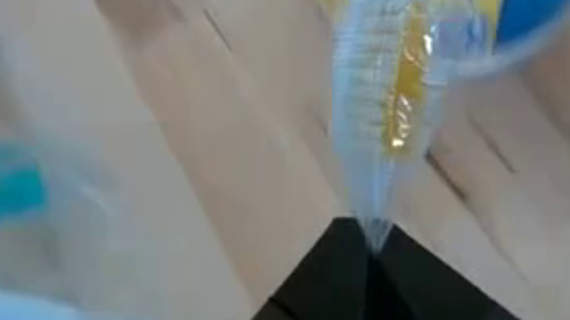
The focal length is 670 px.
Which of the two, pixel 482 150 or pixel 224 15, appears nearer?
pixel 482 150

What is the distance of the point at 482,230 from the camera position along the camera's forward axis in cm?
22.7

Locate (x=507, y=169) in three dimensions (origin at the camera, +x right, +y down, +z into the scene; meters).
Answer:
(0.079, 0.003, 0.234)

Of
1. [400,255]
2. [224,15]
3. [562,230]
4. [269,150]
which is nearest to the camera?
[400,255]

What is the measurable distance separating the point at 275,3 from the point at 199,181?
0.083 meters

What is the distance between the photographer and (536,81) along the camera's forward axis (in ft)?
0.807

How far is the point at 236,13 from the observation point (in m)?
0.277

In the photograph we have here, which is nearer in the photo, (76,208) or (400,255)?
(400,255)

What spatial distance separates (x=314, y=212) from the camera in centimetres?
23.8

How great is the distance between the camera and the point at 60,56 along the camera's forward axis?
0.281 metres

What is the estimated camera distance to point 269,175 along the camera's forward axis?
0.246m

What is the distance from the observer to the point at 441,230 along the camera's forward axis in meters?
0.229

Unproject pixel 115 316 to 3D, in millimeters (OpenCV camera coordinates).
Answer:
(-58, 54, 232)

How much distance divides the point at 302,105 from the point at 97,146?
8.1cm

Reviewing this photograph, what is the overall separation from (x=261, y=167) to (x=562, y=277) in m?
0.110

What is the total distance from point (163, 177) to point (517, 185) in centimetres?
12.9

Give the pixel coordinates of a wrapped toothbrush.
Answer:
[380, 99]

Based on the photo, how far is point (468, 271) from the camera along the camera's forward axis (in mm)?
222
